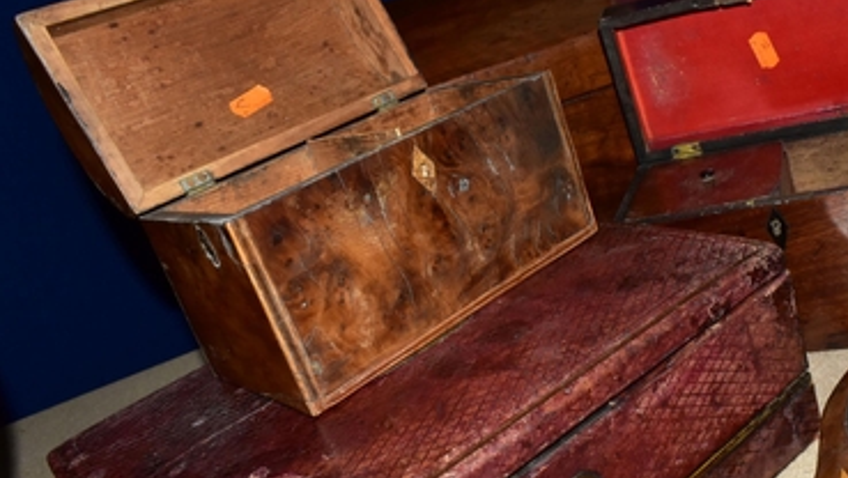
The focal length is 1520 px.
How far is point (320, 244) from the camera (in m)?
0.697
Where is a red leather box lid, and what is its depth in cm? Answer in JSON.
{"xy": [773, 51], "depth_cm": 88.7}
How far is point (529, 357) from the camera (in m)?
0.706
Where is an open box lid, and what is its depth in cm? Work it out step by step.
Location: (214, 65)
Endpoints: (49, 106), (389, 19)
Size in pixels = sqrt((389 - 49)^2 + (106 - 19)^2) = 351 px
Physical size ≈ 18.6 cm
Depth = focal length * physical size / size in pixels = 1520 * 18.6 / 351 = 80.5 cm
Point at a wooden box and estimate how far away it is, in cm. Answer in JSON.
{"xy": [465, 460], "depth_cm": 65.1}
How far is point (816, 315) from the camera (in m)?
0.832
